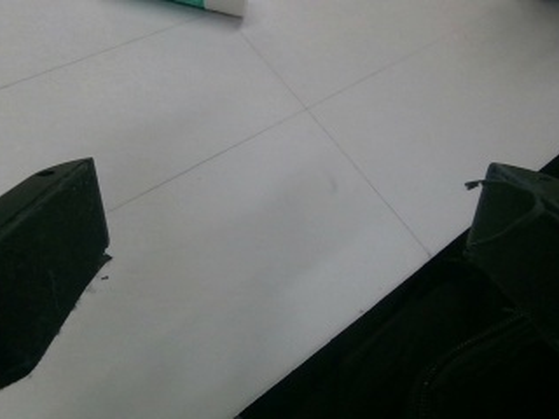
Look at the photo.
- Compute the depth of the spot at pixel (145, 102) in camera coordinates. I need it in centimetres. Use a full sentence.
- The spot at pixel (145, 102) appears at a camera distance of 20.6 centimeters.
- Between the spot at pixel (151, 320) and the spot at pixel (299, 198), what's closest to the camera? Use a full sentence.
- Weighing the spot at pixel (151, 320) against the spot at pixel (299, 198) for camera distance, the nearer is the spot at pixel (151, 320).
- Which of the two, the spot at pixel (393, 241) or the spot at pixel (325, 372), is further from the camera? Use a full sentence.
- Of the spot at pixel (393, 241) and the spot at pixel (325, 372), the one with the larger depth is the spot at pixel (393, 241).
- Estimate how far from the lens the spot at pixel (264, 133) is. I need it in centimetres. Tell me briefly.
- The depth of the spot at pixel (264, 133) is 21.1 centimeters.
- So how far away from us is the spot at pixel (430, 229) in this picture (centimetres)? Use a full sentence.
- The spot at pixel (430, 229) has a depth from the camera of 20.6 centimeters.
- How far apart are the spot at pixel (393, 241) and the spot at pixel (145, 102) in real space, point to point (centimetres)? Use a full sentence.
- The actual distance between the spot at pixel (393, 241) and the spot at pixel (145, 102) is close to 15.3 centimeters.
